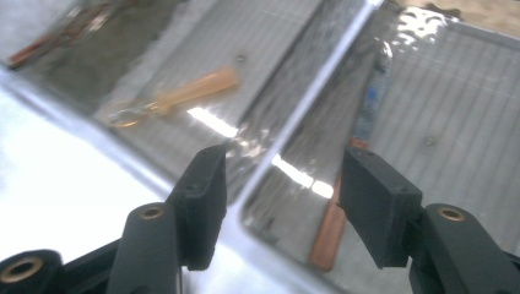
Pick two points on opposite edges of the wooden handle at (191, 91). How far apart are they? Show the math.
Real span ~ 8.0 cm
Opposite edges: (157, 105), (236, 74)
Apparent span = sqrt((236 - 157)**2 + (105 - 74)**2) = 85 px
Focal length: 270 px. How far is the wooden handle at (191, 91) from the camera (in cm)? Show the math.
Distance from the camera = focal length * real span / apparent span = 270 * 8.0 / 85 = 25.4 cm
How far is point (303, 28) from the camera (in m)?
0.268
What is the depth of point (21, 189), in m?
0.251
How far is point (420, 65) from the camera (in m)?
0.235
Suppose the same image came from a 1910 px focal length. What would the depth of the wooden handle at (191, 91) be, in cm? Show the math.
Distance from the camera = focal length * real span / apparent span = 1910 * 8.0 / 85 = 179.8 cm
